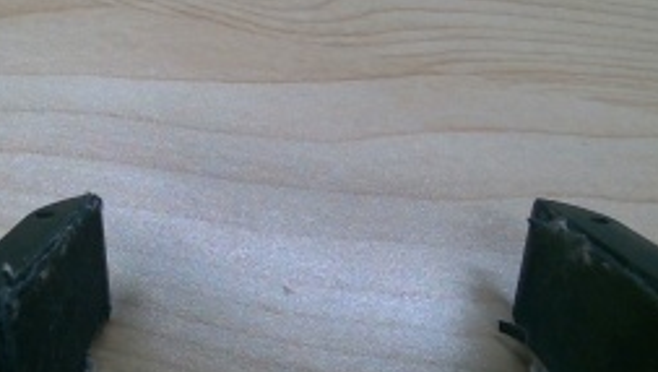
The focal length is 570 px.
Q1. Which of the two, pixel (245,144) or pixel (474,42), is further from the camera? Answer in JSON.
A1. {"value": "pixel (474,42)"}

